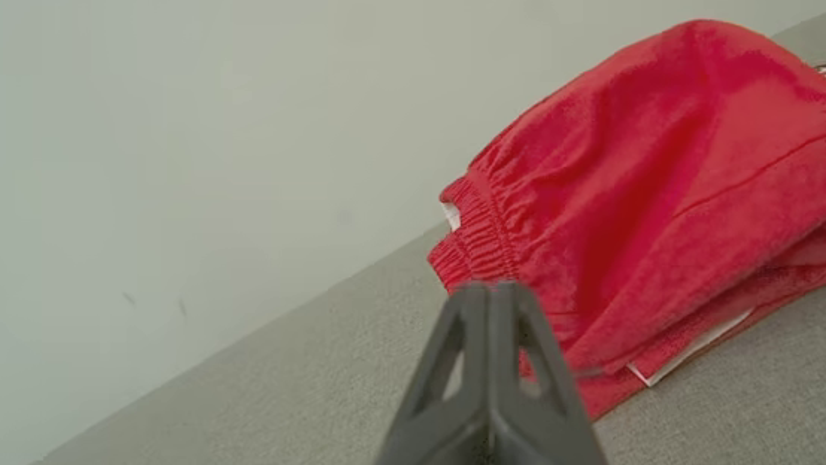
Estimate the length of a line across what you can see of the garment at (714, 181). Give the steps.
True size: about 14.2 cm
Endpoints: (639, 42), (781, 304)
Apparent size = sqrt((781 - 639)^2 + (304 - 42)^2) = 298 px
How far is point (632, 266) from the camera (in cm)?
32.6
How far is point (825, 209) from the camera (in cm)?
27.7
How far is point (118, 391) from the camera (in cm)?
68.3
